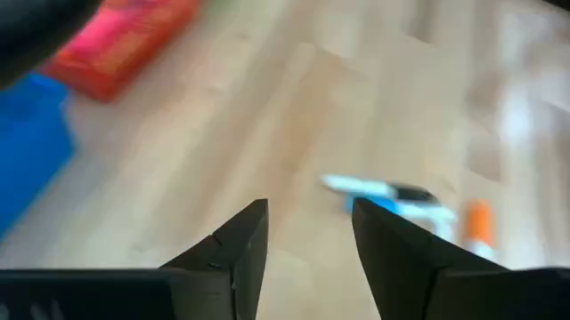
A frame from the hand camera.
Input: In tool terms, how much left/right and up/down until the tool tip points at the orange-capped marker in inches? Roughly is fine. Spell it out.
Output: Right by six inches; down by two inches.
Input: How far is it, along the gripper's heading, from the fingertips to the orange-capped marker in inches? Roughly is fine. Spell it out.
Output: Four inches.
